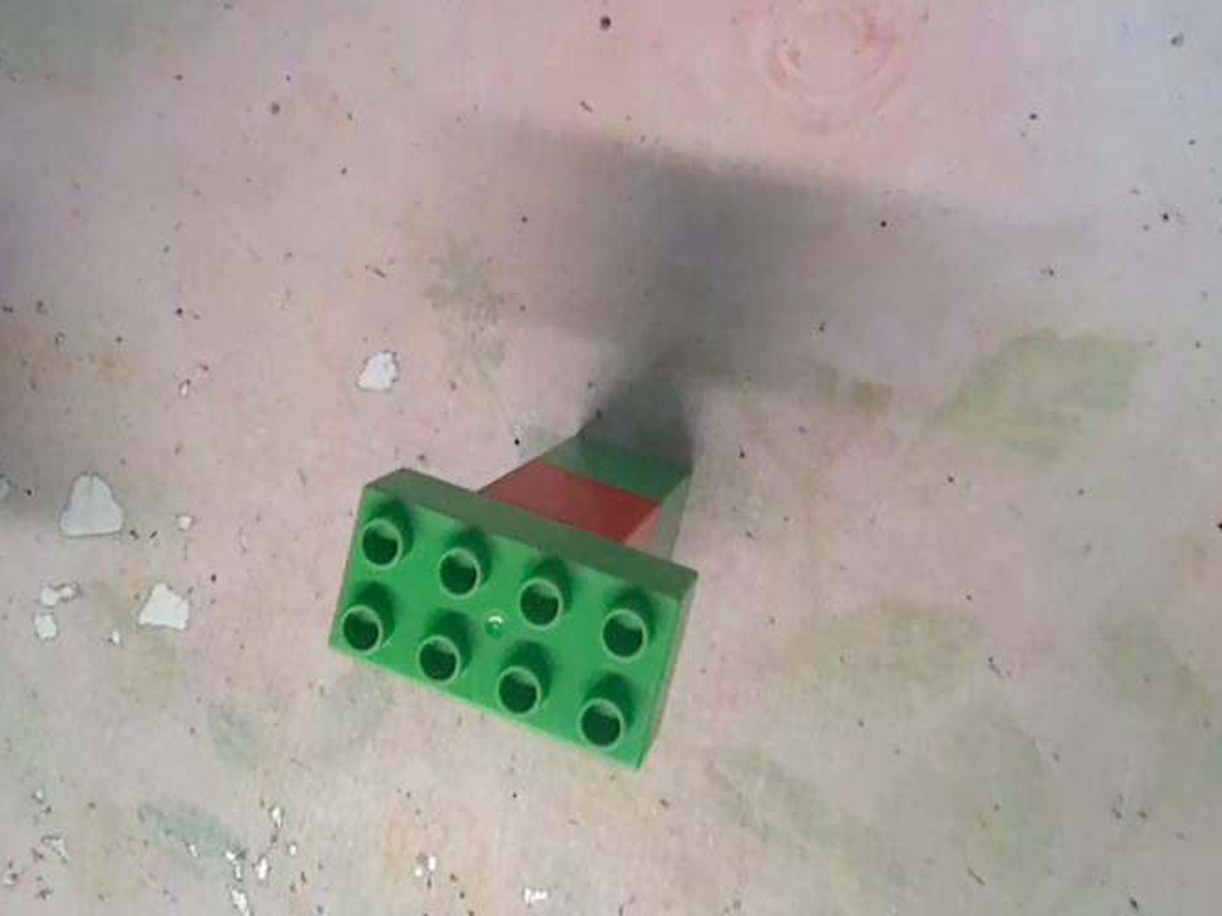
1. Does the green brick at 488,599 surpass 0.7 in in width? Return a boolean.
True
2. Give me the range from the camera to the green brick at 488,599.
230 mm.
